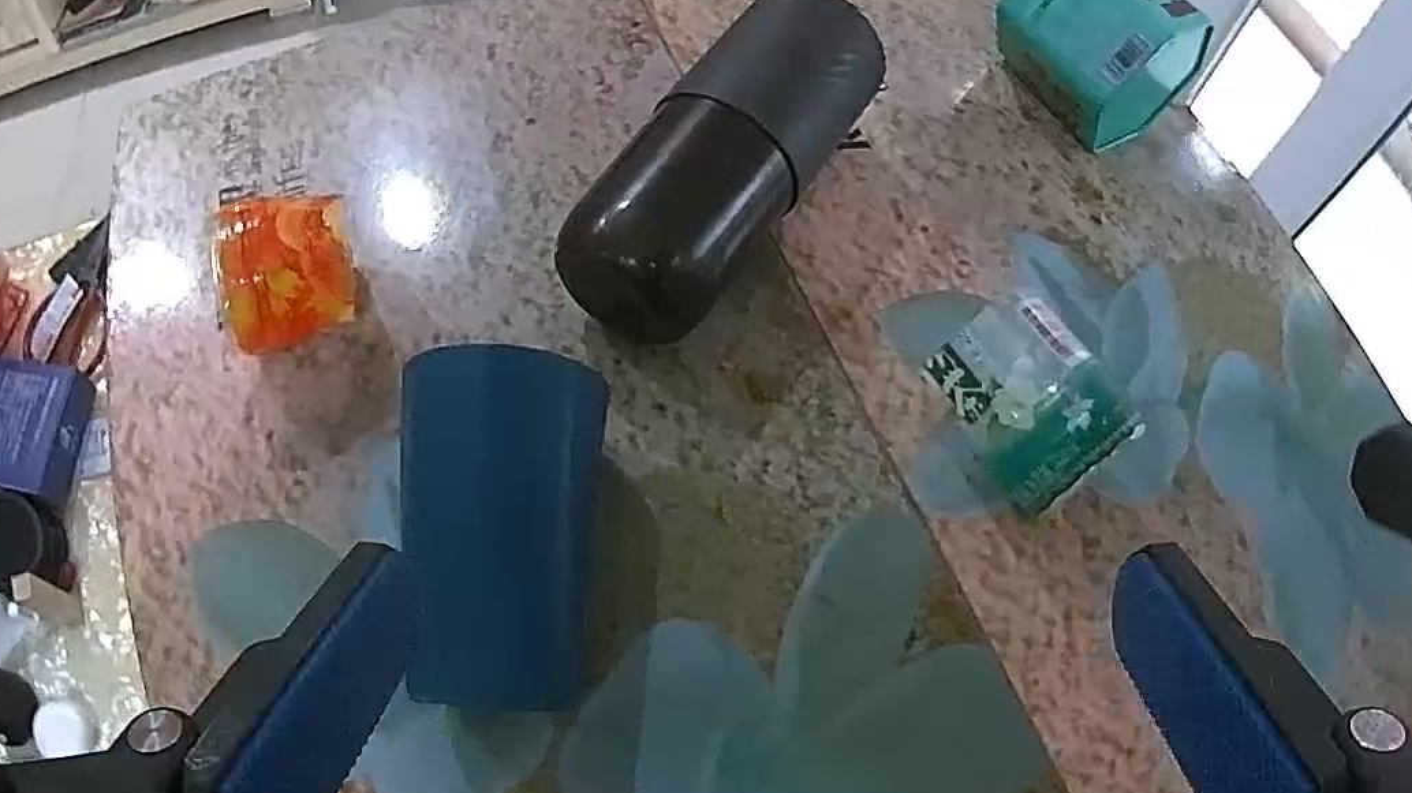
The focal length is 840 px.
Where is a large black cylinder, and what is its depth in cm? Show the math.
Pixel: (725, 198)
Opposite edges: (656, 107), (786, 213)
Span in pixels = √((786 − 656)² + (213 − 107)²) = 168 px
Real span ≈ 7.0 cm
Distance from the camera = focal length × real span ÷ span in pixels = 840 × 7.0 ÷ 168 = 35.0 cm
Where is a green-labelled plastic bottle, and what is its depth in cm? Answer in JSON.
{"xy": [1026, 410], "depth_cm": 30.6}
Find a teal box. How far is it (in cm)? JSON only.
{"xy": [1101, 55], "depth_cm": 41.2}
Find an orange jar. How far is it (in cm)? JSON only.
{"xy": [284, 273], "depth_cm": 28.1}
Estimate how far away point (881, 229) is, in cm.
41.1
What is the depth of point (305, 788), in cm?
7.1
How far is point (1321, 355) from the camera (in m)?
0.43
